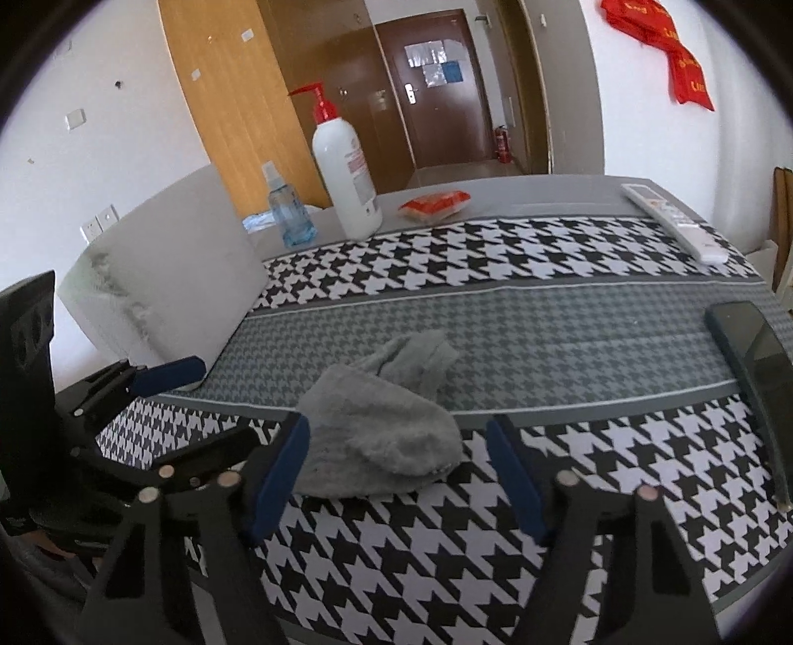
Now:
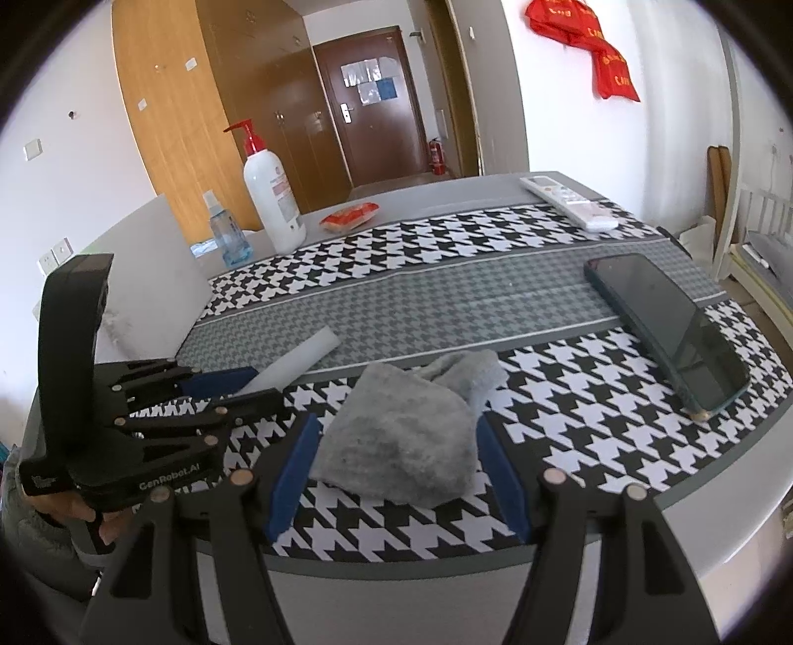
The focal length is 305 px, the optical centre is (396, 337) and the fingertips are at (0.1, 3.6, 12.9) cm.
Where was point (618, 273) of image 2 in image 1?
[737, 324]
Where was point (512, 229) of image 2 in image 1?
[625, 248]
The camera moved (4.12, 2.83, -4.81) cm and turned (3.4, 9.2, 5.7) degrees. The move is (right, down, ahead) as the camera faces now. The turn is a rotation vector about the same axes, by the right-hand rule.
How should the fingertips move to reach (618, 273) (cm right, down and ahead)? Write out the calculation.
Same point in image 1: (737, 324)
Lens distortion: too large to triangulate
Estimated depth ≈ 19.5 cm
Right of the camera ≈ 18.1 cm
Down from the camera ≈ -5.2 cm
From the fingertips = (right, down, depth) − fingertips = (18.1, -5.2, 19.5) − (0.1, 3.6, 12.9) = (18.0, -8.8, 6.6) cm
Would closing now pinch that exact spot? no
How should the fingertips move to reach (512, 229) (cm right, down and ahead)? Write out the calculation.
Same point in image 1: (625, 248)
Lens distortion: too large to triangulate
Estimated depth ≈ 30.1 cm
Right of the camera ≈ 12.7 cm
Down from the camera ≈ -11.8 cm
From the fingertips = (right, down, depth) − fingertips = (12.7, -11.8, 30.1) − (0.1, 3.6, 12.9) = (12.6, -15.4, 17.2) cm
Would closing now pinch that exact spot? no
